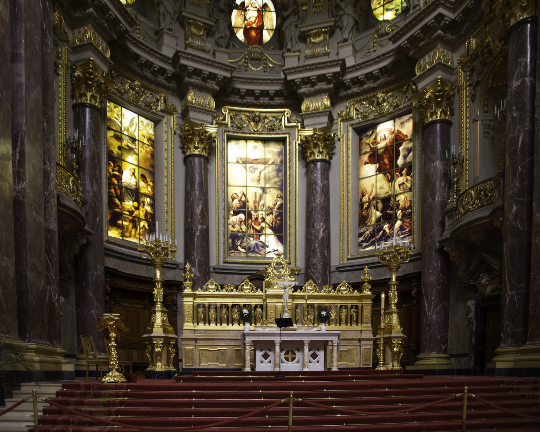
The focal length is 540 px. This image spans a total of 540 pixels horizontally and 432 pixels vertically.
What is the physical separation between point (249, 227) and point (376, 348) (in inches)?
330

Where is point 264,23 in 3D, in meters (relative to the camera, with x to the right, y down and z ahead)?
(-0.23, -8.06, 22.72)

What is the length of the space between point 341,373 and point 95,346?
740 cm

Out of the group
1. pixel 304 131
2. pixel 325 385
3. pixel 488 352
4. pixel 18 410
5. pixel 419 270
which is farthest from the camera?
pixel 304 131

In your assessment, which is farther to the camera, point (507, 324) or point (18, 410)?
point (507, 324)

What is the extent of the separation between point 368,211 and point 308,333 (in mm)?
9060

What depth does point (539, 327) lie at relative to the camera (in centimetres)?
1070

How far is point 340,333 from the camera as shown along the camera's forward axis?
1241cm

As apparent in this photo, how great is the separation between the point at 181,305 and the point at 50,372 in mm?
8798

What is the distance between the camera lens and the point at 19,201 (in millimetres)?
10188

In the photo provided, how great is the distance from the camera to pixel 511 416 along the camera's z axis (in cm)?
876

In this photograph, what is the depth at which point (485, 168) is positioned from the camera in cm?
1563

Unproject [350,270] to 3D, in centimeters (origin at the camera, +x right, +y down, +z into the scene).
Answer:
(292, 199, 1973)

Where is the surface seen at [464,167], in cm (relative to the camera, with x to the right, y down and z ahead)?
(581, -147, 1620)

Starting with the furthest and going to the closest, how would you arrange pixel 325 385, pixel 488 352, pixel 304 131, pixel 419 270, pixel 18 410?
pixel 304 131 > pixel 419 270 > pixel 488 352 > pixel 325 385 > pixel 18 410

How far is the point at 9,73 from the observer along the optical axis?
10.0m

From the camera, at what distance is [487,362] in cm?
1443

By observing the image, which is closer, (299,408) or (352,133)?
(299,408)

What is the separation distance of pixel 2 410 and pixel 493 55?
47.1ft

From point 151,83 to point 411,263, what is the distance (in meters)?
11.3

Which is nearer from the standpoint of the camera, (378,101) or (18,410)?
(18,410)

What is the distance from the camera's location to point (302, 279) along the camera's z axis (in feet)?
66.2

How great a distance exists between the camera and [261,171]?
21578 mm
